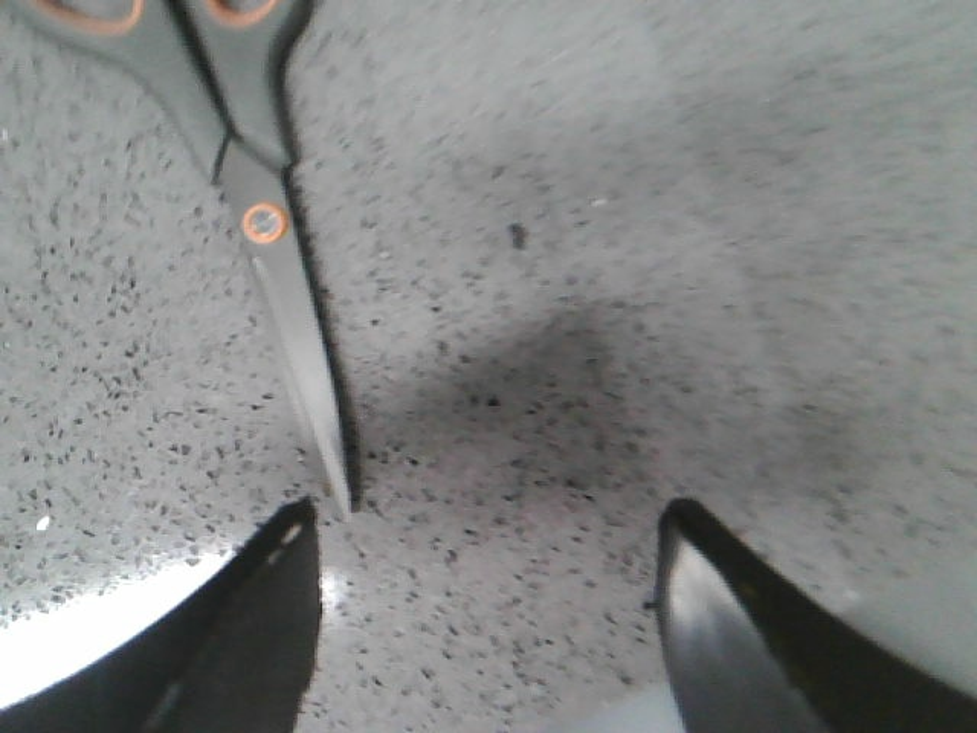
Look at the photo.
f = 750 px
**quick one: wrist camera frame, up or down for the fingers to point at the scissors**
Move up in the image.

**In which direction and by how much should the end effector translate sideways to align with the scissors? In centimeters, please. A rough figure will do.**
Roughly 8 centimeters left.

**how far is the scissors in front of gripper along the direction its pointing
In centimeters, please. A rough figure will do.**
Something like 12 centimeters.

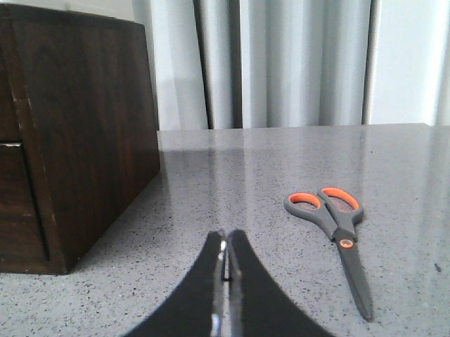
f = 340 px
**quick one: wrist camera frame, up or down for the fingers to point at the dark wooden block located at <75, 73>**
Move up in the image.

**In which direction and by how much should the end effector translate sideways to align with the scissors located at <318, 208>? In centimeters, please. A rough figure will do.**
Roughly 10 centimeters right.

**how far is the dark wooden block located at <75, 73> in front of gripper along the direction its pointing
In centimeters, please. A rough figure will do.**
Something like 20 centimeters.

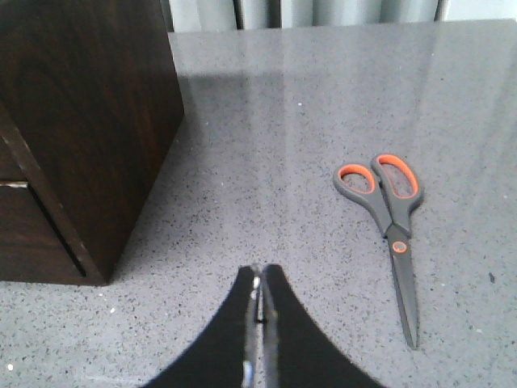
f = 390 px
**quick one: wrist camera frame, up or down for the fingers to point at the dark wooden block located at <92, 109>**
Move up in the image.

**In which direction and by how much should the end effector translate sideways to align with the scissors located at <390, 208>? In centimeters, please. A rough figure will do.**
Roughly 12 centimeters right.

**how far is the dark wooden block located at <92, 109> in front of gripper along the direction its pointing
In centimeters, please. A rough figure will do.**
Something like 19 centimeters.

